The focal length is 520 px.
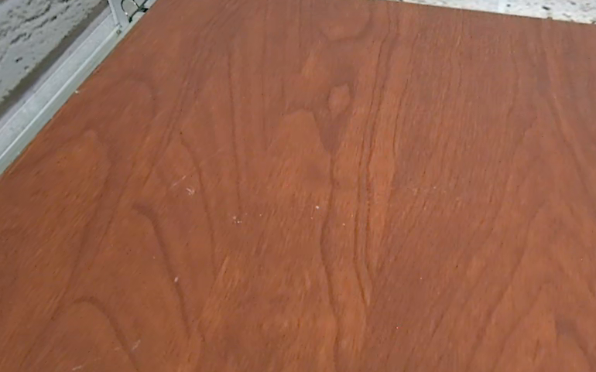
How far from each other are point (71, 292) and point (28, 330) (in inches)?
0.80

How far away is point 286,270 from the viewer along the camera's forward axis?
22.7cm

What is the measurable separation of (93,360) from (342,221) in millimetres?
115

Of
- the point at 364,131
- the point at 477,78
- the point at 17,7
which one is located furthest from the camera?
the point at 17,7

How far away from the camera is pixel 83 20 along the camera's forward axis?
0.429 metres

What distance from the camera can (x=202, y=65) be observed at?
350 millimetres

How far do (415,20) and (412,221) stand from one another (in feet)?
0.601

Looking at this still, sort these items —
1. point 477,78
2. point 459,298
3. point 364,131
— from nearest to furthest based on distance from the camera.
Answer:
point 459,298 < point 364,131 < point 477,78

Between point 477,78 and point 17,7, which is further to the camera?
point 17,7

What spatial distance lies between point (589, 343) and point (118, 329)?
0.187m

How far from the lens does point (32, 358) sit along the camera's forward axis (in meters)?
0.209

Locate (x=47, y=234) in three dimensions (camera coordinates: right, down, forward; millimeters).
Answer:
(-111, 23, 257)

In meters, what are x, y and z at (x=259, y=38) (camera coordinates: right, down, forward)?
(-0.022, -0.088, 0.367)

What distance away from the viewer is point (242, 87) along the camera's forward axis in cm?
33.0

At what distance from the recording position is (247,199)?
0.260 m

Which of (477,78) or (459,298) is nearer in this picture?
(459,298)

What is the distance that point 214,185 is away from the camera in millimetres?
270

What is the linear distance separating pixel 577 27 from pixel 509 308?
239mm

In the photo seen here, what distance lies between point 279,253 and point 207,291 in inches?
1.35

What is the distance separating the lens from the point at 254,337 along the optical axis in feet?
0.671

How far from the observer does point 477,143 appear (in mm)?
277

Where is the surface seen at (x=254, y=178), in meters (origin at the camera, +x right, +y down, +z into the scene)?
(-0.020, -0.001, 0.271)
